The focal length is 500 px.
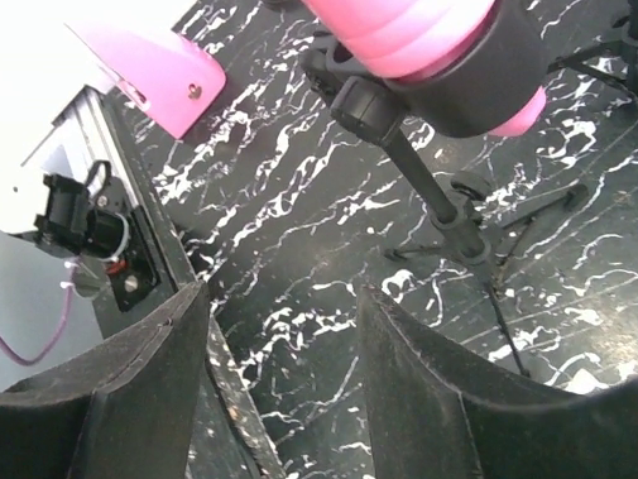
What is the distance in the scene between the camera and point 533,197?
0.419 meters

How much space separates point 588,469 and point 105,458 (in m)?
0.054

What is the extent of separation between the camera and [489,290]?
1.333ft

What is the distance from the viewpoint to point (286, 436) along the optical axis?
46.6 cm

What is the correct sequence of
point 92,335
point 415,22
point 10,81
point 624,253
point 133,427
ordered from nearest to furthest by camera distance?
1. point 133,427
2. point 415,22
3. point 624,253
4. point 92,335
5. point 10,81

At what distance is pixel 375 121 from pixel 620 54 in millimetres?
245

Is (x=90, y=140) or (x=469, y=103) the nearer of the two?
(x=469, y=103)

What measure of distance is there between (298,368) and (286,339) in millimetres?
32

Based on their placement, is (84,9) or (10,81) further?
(10,81)

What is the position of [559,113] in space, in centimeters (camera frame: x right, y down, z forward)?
(20.2, -10.7, 42.7)

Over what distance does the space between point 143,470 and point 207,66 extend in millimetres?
604

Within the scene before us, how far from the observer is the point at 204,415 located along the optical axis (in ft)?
1.701

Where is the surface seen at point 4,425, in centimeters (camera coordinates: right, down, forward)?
(-2.9, 1.7, 4.3)

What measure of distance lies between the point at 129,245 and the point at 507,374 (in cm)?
61.4

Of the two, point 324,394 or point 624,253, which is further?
point 324,394

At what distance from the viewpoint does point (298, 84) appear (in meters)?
0.575

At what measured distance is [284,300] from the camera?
0.505 m

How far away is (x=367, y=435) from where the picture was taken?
0.431 meters

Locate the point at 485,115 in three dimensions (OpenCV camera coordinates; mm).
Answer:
(65, -48, 197)

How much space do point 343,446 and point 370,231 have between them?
0.195 metres

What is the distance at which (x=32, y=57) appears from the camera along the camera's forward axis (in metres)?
0.708

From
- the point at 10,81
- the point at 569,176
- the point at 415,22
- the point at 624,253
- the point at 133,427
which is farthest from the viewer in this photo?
the point at 10,81

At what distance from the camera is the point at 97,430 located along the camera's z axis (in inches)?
2.35
